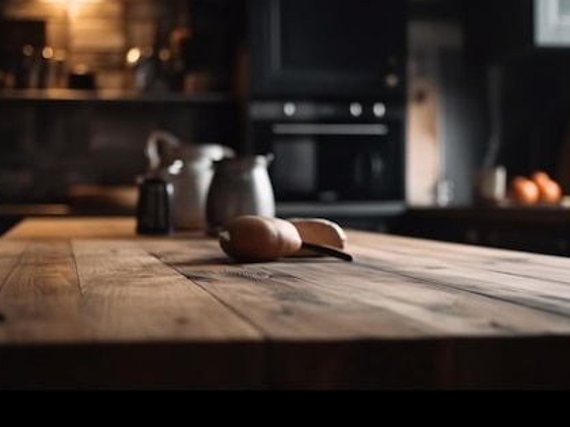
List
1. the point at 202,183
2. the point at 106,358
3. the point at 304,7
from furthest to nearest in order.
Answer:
the point at 304,7
the point at 202,183
the point at 106,358

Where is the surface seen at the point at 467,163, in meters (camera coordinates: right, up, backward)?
(0.88, 0.24, -4.61)

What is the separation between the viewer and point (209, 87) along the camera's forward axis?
448 cm

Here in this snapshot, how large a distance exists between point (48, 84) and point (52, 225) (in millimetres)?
1772

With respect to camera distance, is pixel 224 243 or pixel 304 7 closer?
pixel 224 243

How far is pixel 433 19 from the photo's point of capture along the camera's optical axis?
4.58 meters

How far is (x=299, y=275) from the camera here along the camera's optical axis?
1082 mm

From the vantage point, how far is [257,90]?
406cm

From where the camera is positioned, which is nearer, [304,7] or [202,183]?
[202,183]

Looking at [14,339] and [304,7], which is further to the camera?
[304,7]

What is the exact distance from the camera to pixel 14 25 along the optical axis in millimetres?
4320

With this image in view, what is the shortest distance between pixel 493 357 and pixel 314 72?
11.8 ft

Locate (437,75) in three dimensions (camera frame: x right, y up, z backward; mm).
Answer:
(734, 665, -4604)

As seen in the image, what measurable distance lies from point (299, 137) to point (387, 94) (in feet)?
1.42

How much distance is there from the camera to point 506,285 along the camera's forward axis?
96 cm

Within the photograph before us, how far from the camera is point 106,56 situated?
446 cm

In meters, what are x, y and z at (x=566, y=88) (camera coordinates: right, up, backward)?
(1.26, 0.56, -4.30)

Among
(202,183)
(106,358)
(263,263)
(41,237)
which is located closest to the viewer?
(106,358)

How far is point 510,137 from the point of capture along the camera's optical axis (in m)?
4.58

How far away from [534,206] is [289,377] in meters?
2.61

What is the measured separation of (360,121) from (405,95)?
228 mm

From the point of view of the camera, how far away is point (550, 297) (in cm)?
84

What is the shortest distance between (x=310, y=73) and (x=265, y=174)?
2.04 metres
